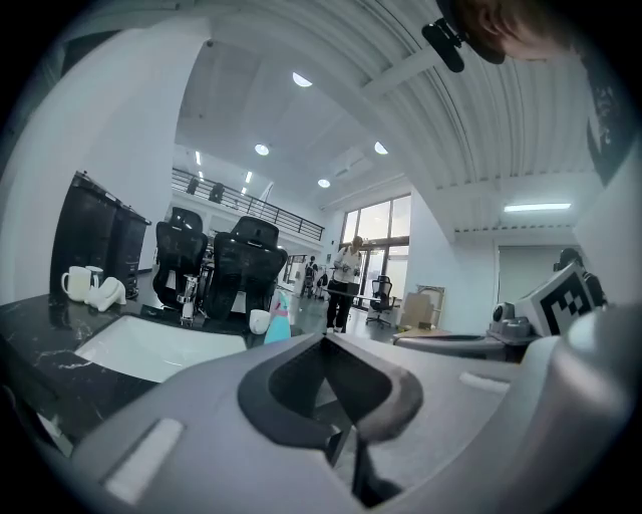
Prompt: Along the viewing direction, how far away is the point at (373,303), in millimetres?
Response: 3500 millimetres or so.

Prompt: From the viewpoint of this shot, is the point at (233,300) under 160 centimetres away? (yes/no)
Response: Yes.

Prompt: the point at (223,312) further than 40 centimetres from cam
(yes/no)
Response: Yes.

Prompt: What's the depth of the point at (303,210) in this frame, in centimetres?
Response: Depth: 730.2 centimetres.

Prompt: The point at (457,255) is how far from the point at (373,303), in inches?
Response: Somewhere around 95.3 inches.

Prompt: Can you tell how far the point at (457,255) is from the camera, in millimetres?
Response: Looks like 2967 millimetres.

